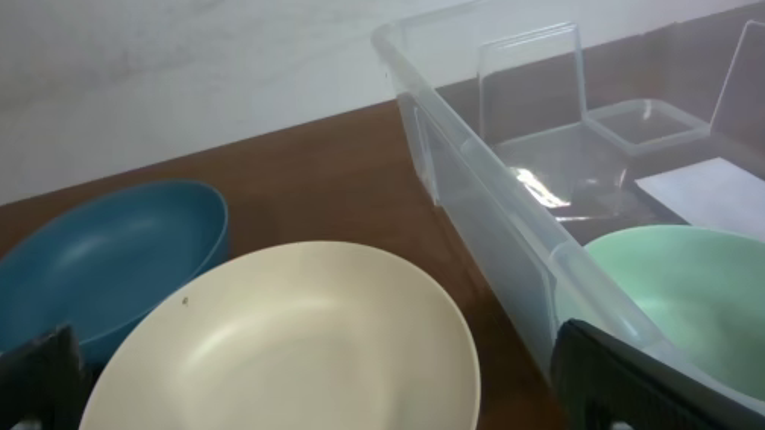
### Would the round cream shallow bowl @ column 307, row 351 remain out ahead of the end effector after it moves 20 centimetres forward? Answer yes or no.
No.

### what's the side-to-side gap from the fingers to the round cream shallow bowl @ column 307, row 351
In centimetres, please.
Left 1.0 centimetres.

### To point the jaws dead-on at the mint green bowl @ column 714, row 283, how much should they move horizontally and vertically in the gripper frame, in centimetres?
Right 20.2 centimetres and down 8.9 centimetres.

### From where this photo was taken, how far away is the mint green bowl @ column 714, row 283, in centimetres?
25.2 centimetres.

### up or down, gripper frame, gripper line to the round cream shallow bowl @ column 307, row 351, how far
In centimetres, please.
Down 16.5 centimetres.

